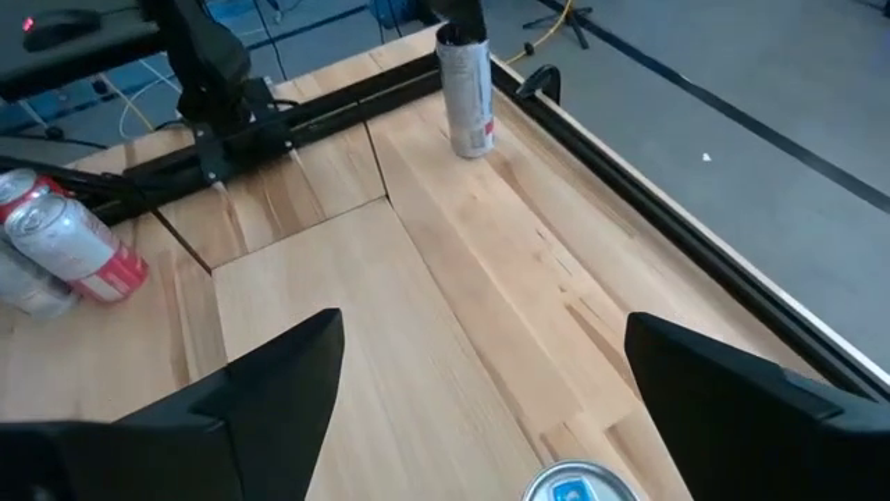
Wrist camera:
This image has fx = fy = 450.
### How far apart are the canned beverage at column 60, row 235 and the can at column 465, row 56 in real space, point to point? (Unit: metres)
0.438

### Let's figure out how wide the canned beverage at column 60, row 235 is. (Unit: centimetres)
6.8

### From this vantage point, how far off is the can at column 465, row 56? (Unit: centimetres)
47.7

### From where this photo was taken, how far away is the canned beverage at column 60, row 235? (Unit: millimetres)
429

